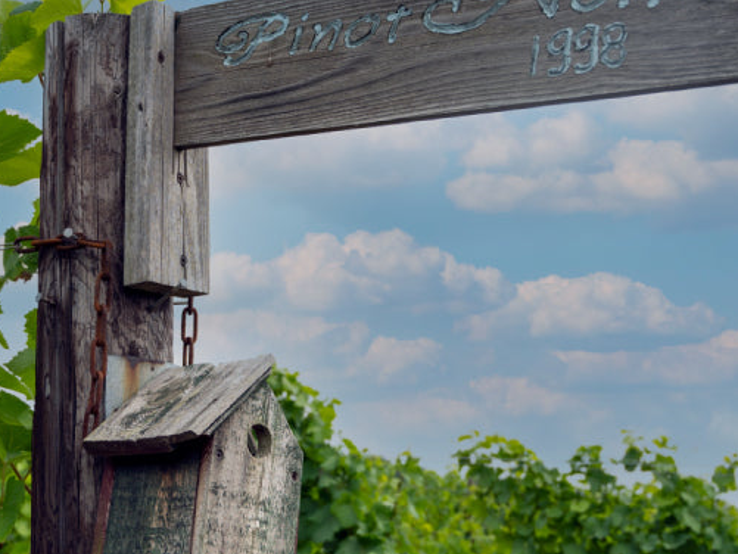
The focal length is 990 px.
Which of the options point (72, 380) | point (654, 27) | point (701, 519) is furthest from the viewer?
point (701, 519)

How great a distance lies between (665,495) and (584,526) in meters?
0.49

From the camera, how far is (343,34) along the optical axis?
2025mm

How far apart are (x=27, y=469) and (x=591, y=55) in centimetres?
436

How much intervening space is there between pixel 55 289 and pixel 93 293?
9 cm

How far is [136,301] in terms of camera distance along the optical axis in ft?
7.01

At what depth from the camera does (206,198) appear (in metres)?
2.25

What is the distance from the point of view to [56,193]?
2.16 metres

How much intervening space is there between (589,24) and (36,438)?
1416 mm

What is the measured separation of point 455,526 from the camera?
295 inches

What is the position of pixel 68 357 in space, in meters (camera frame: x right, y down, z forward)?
(-0.63, 0.17, 2.09)

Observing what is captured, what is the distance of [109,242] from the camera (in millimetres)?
2099

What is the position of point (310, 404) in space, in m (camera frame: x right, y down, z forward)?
(-0.31, 0.67, 5.21)

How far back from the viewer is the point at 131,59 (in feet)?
7.13

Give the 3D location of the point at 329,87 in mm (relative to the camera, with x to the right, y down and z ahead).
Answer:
(-82, -391, 2018)

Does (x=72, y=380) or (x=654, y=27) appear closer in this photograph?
(x=654, y=27)

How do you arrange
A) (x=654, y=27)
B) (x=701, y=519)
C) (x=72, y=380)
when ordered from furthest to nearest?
(x=701, y=519) > (x=72, y=380) > (x=654, y=27)

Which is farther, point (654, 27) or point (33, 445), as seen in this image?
point (33, 445)

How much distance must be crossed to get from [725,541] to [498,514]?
1321 millimetres

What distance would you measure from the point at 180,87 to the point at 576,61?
90cm

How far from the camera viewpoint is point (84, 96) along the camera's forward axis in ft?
7.11

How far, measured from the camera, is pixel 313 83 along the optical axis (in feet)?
6.70
